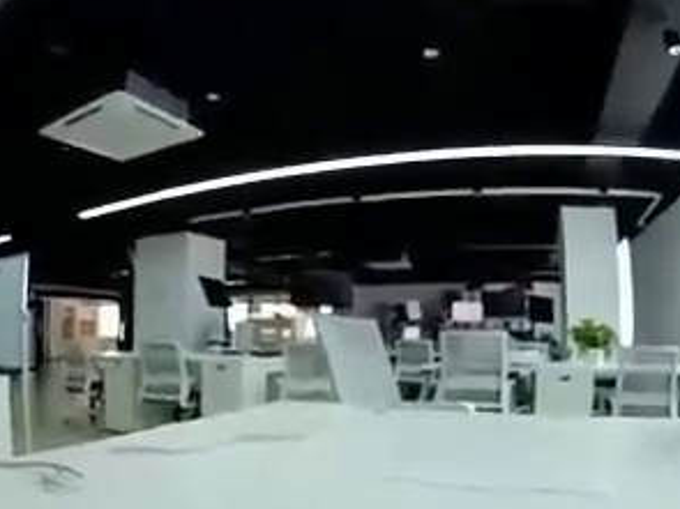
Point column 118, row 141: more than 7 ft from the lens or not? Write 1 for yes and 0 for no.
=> 1
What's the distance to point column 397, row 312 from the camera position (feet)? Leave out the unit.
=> 17.7
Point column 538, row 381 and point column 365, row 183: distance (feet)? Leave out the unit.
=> 9.5
